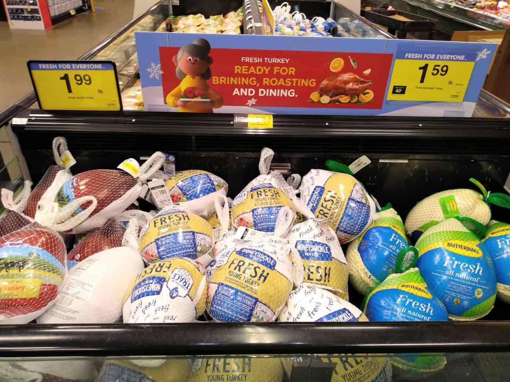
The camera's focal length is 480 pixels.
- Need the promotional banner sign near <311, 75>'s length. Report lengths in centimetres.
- roughly 114 centimeters
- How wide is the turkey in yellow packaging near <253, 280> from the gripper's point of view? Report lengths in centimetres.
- roughly 22 centimeters
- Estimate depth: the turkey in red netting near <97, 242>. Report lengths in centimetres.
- roughly 146 centimeters
